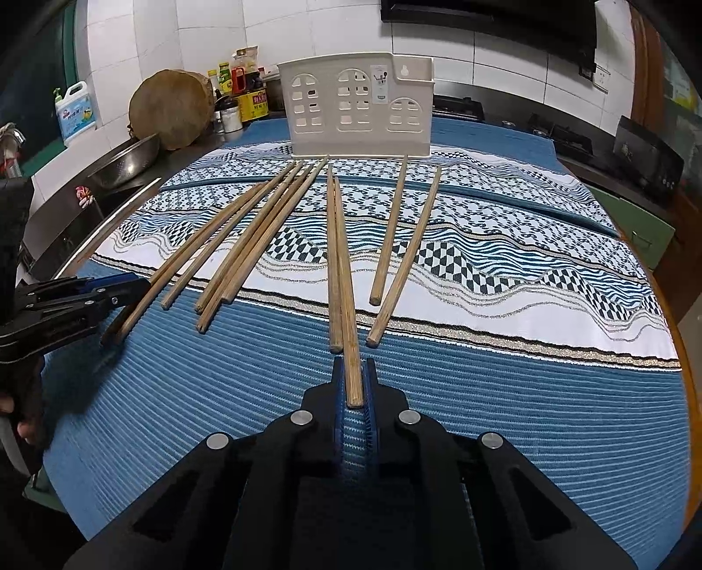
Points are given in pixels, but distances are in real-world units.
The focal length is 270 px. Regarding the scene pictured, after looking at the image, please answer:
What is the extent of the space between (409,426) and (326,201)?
21.8 centimetres

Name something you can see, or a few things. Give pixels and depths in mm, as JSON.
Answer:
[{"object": "long chopstick", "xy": [349, 307], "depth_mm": 154}, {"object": "cream utensil holder", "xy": [358, 110], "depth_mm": 271}, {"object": "chopsticks", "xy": [259, 237], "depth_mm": 207}]

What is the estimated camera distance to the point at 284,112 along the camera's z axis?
2.700 feet

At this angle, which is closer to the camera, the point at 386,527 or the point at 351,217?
the point at 386,527

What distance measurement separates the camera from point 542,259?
17.6 centimetres

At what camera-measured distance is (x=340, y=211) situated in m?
0.225

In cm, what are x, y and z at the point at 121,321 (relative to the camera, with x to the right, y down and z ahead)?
(-18.3, 1.9, 15.9)

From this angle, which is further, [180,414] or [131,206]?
[131,206]

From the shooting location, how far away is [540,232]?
198mm

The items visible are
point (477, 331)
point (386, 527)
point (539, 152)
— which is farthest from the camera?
point (539, 152)

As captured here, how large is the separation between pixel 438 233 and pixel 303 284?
0.359 ft

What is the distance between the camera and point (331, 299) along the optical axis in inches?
6.35

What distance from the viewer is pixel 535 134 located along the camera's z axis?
1.765 ft

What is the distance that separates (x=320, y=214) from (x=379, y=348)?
137 mm

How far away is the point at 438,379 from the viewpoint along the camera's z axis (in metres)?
0.125

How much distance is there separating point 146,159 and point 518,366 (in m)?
0.933

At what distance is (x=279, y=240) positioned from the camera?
21.1 cm

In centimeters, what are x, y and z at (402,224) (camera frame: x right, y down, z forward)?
(4.3, -6.1, 21.2)
